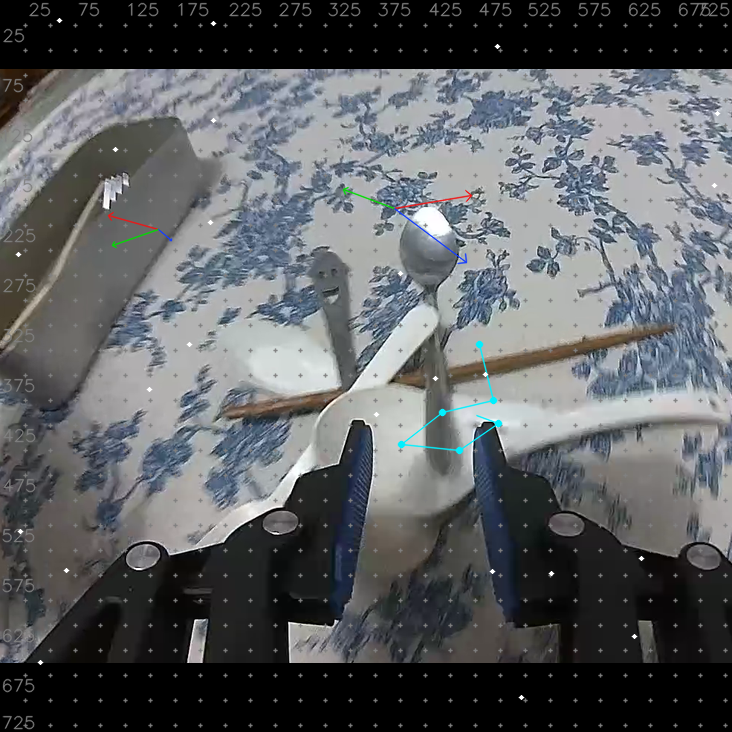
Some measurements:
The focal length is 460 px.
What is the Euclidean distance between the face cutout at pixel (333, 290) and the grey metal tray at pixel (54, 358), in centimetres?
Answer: 16.3 cm
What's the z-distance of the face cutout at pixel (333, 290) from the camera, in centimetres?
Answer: 23.0 cm
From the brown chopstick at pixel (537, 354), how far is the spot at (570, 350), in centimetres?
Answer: 1.5 cm
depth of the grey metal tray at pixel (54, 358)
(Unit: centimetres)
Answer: 21.2 cm
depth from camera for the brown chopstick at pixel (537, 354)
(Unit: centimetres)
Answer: 18.9 cm
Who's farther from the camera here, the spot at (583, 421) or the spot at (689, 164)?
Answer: the spot at (689, 164)
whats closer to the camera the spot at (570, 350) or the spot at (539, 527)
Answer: the spot at (539, 527)
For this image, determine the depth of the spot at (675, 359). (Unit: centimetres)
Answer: 17.5 cm
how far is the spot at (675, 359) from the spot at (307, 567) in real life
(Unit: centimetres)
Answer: 18.5 cm
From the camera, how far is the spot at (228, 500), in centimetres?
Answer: 18.5 cm
